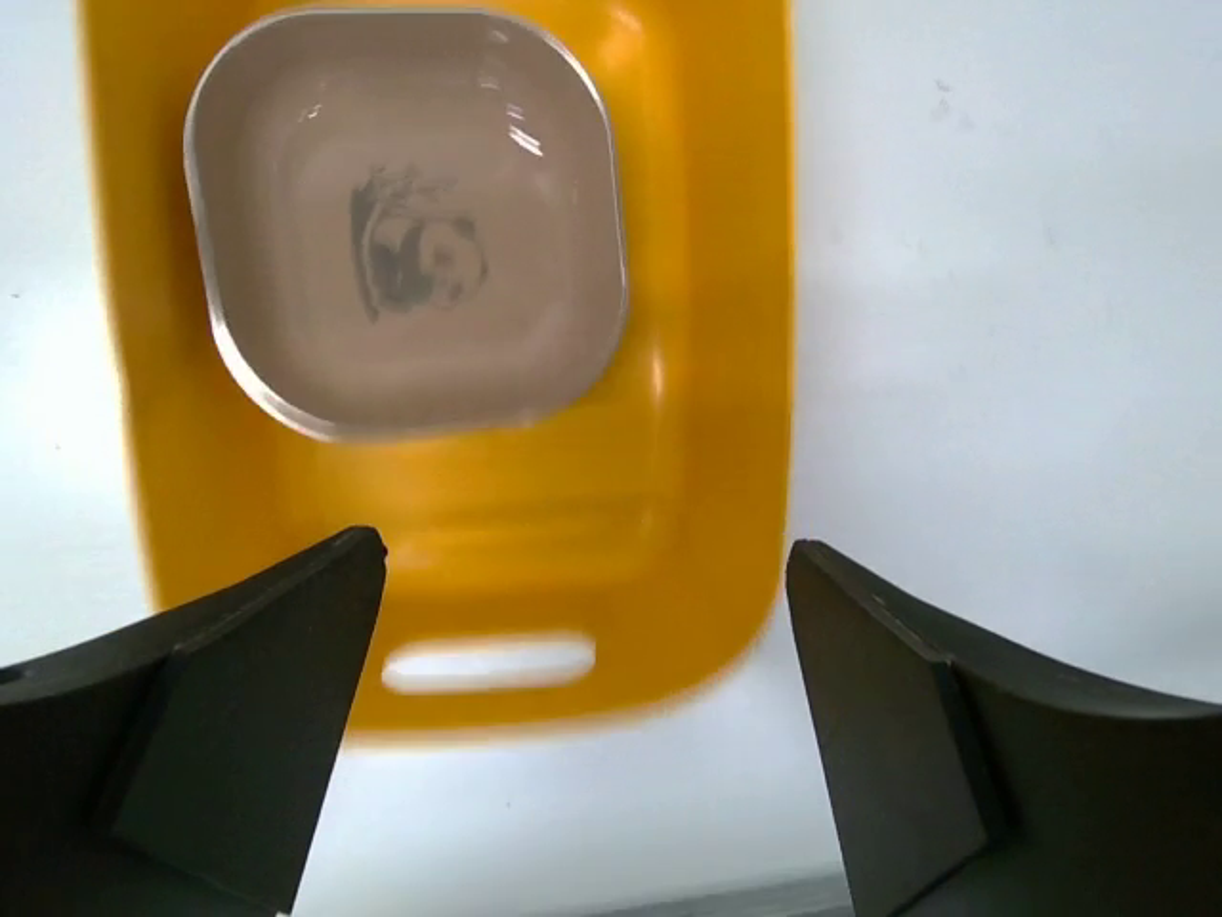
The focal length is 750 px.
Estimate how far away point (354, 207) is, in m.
0.286
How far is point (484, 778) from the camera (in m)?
0.375
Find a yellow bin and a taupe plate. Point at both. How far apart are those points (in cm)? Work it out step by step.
Yellow bin: pixel (621, 520), depth ≈ 36.3 cm
Taupe plate: pixel (405, 199), depth ≈ 29.0 cm
Difference in the image plane ≈ 15.5 cm
Depth difference = 36.3 - 29.0 = 7.3 cm
Distance = sqrt(difference in the image plane^2 + depth difference^2) = sqrt(15.5^2 + 7.3^2) = 17.1 cm
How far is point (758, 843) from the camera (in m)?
0.404
